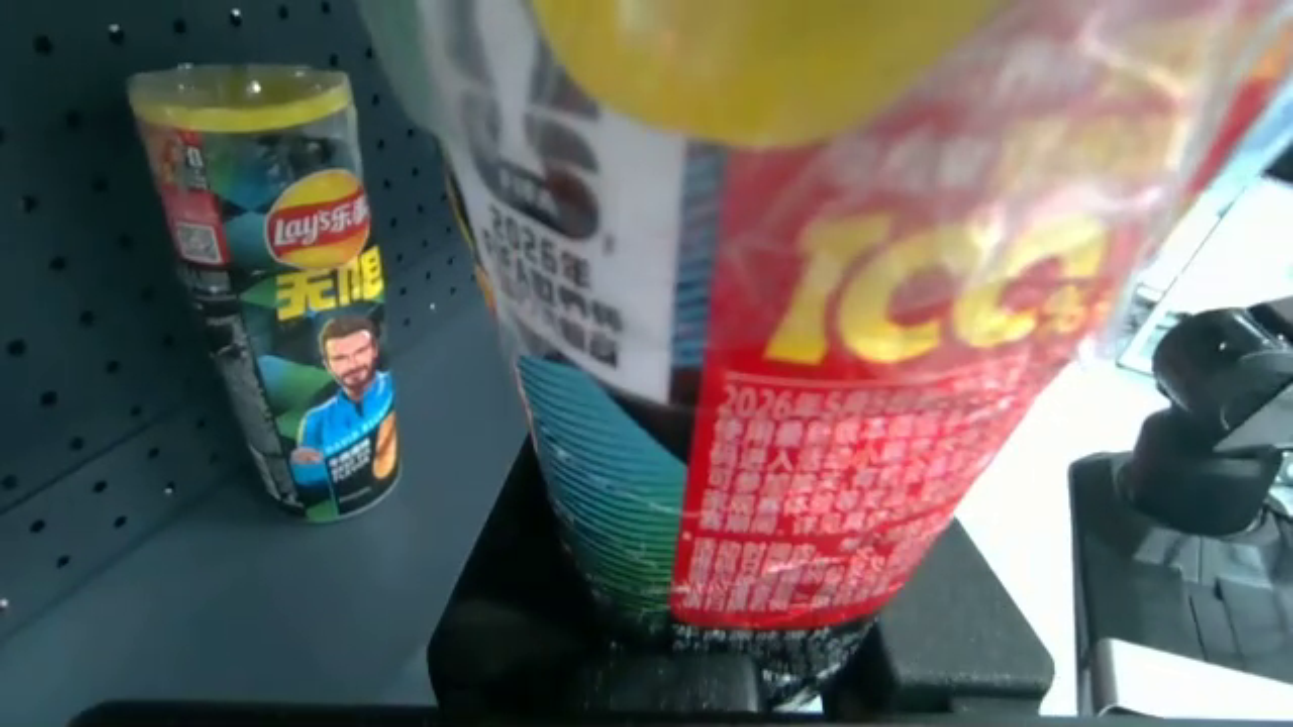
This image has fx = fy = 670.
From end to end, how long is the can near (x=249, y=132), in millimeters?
202 millimeters
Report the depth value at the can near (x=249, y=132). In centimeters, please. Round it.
23 centimeters
